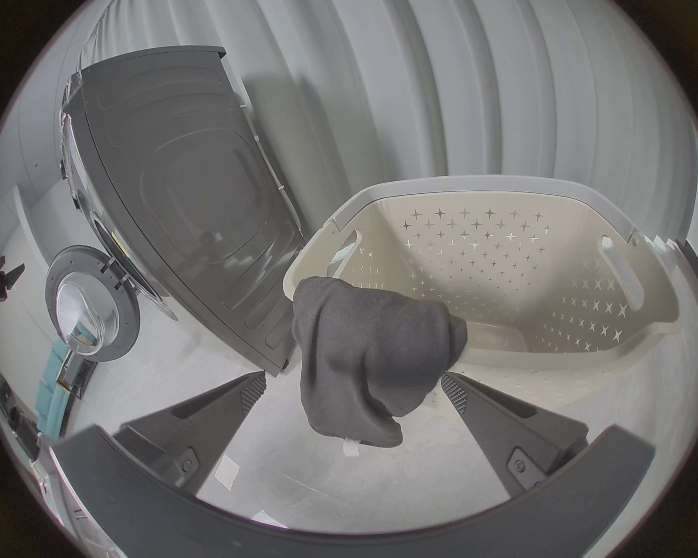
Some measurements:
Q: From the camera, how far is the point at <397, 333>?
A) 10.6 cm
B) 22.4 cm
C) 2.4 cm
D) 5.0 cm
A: A
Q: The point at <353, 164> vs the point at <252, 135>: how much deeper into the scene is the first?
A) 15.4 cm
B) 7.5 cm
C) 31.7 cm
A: A
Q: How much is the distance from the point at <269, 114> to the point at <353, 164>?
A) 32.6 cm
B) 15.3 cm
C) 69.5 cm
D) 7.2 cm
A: A
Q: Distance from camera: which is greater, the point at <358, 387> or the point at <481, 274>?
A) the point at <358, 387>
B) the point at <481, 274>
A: B
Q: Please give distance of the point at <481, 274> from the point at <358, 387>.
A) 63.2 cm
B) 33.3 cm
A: B
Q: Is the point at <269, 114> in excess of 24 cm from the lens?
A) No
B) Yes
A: B
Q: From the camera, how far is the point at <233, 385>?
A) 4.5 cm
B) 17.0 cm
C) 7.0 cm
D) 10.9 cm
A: C
